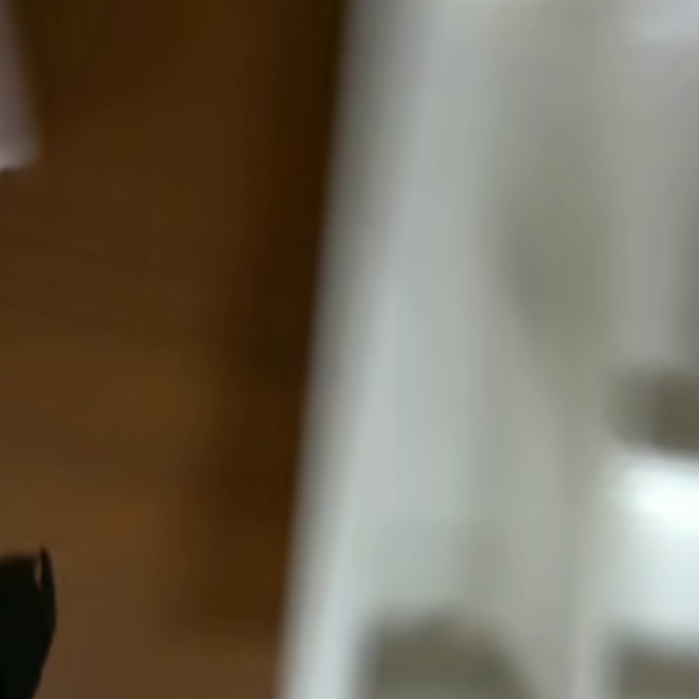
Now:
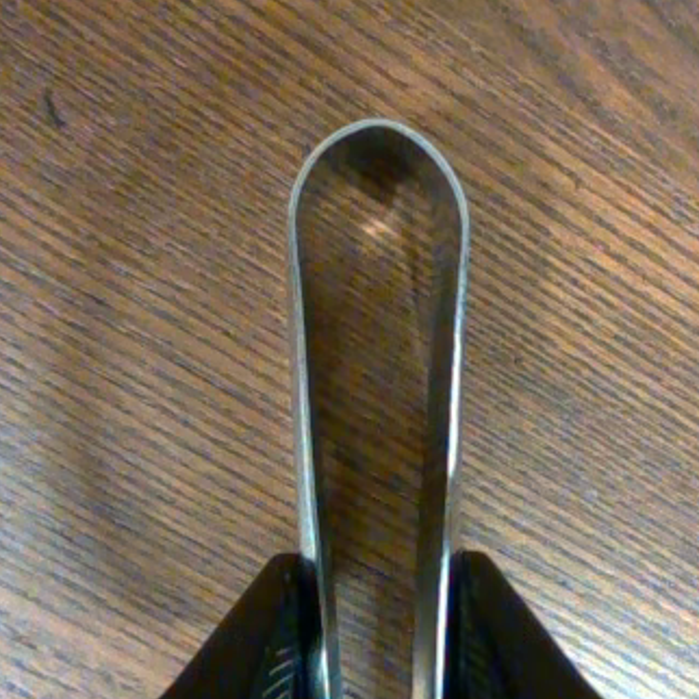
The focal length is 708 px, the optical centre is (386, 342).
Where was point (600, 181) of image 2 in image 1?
out of view
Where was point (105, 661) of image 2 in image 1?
out of view
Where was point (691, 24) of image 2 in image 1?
out of view
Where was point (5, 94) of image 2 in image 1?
out of view
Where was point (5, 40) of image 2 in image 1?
out of view
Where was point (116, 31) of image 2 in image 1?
out of view
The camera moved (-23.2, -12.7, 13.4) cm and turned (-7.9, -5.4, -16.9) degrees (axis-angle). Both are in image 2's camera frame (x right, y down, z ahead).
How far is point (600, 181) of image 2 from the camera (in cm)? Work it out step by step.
In image 1: out of view, so can't triangulate
Estimated depth ~ 10.2 cm
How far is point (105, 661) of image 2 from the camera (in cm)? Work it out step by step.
In image 1: out of view, so can't triangulate
Estimated depth ~ 9.8 cm
